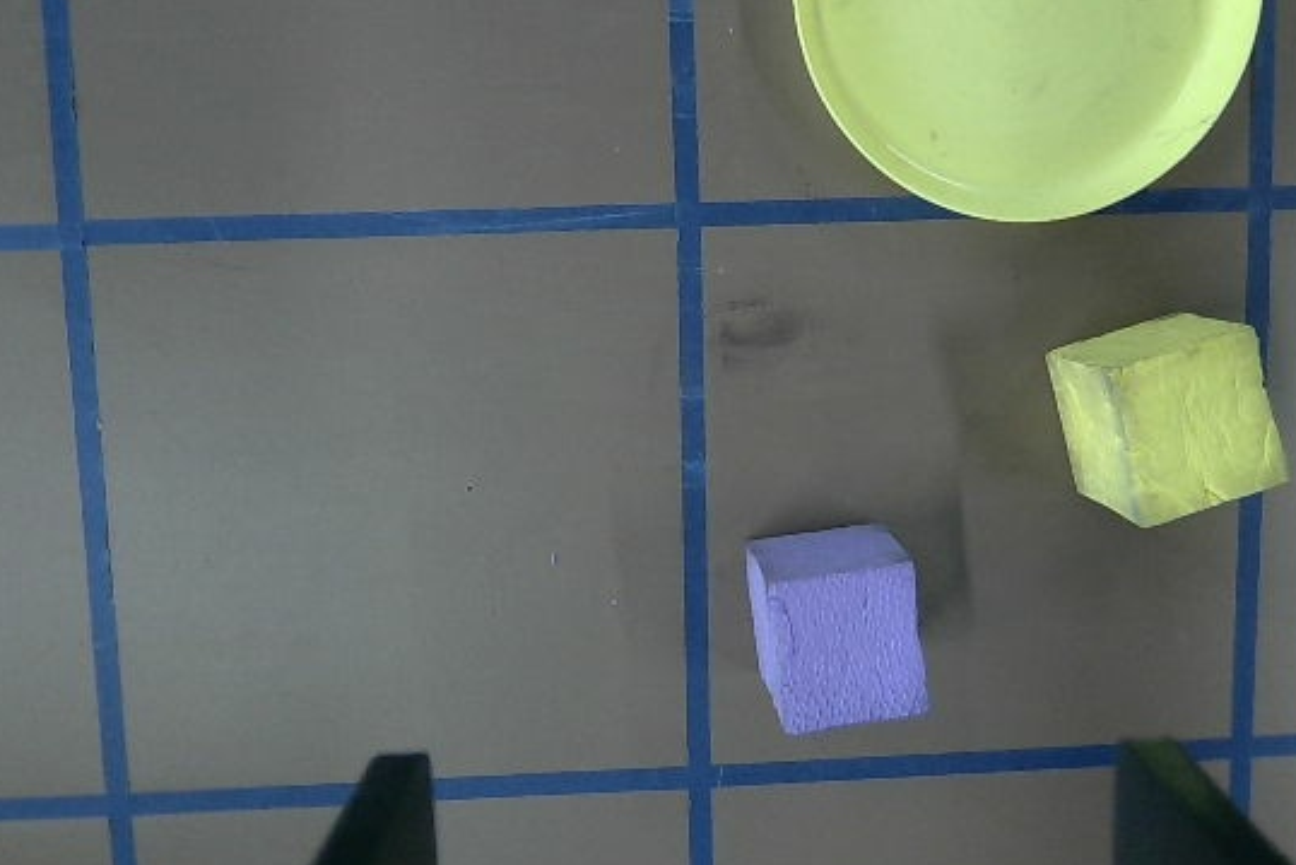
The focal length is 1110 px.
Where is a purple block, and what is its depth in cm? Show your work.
Location: (834, 591)
Opposite edges: (824, 530), (851, 724)
Span in the image = sqrt((851 - 824)**2 + (724 - 530)**2) = 196 px
Real span ~ 7.6 cm
Depth = focal length * real span / span in the image = 1110 * 7.6 / 196 = 43.0 cm
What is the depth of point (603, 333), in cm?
45.3
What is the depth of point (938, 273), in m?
0.457
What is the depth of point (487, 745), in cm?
46.9
